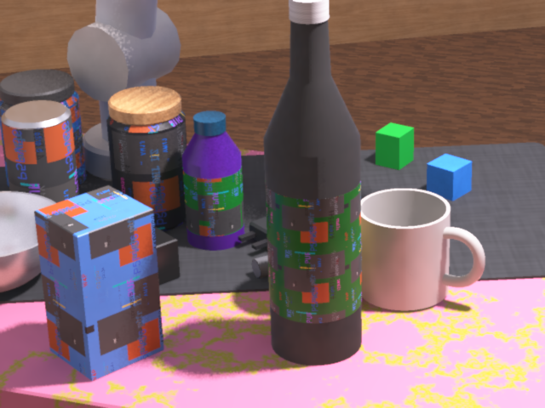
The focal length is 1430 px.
**Measure the straight-line distance from the jar near (149, 150) to the block near (394, 146). [feet] Leave out the unit.**
0.9

**Range to the spot at (183, 125), in feet? Leave out the unit.**
4.5

**Between the block near (394, 146) and the spot at (68, 201), which is further from where the shot was taken?**
block near (394, 146)

